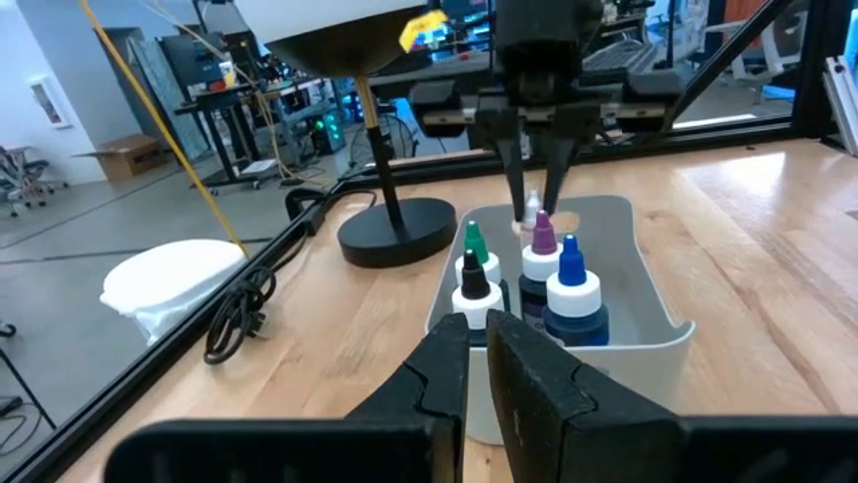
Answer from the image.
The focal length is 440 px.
(1) If this photo were flipped top-to-bottom, on which side of centre would the white cap at (573,301) be: left or right?
Solution: right
(2) Trimming one side off the image so that the white cap at (573,301) is cut out, which side goes, the left or right?
Solution: right
